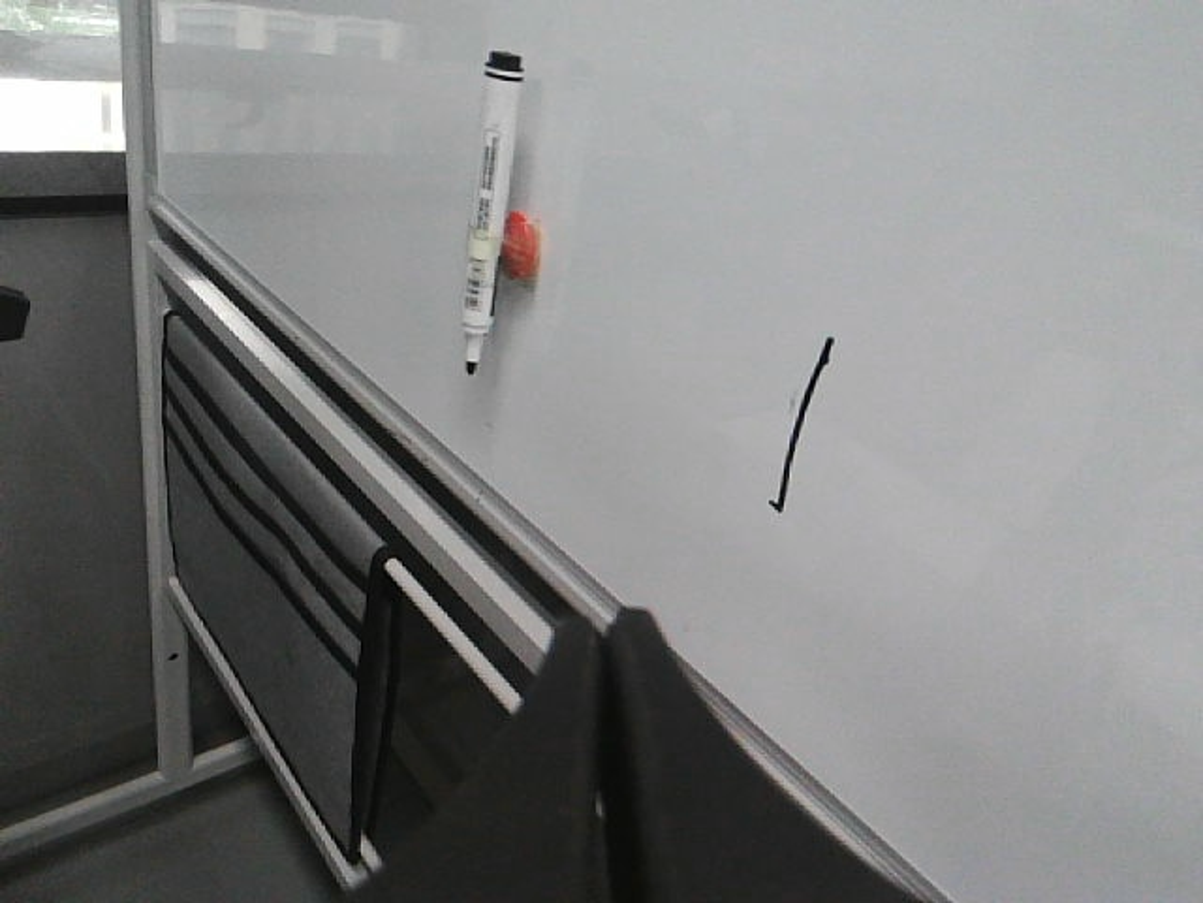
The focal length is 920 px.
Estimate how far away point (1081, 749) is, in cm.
25.4
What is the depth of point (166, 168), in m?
0.75
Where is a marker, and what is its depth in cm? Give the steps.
Location: (502, 70)
Edges: (473, 372), (506, 53)
Apparent size = sqrt((506 - 473)**2 + (372 - 53)**2) = 321 px
True size ~ 13.5 cm
Depth = focal length * true size / apparent size = 920 * 13.5 / 321 = 38.7 cm
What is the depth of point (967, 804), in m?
0.28
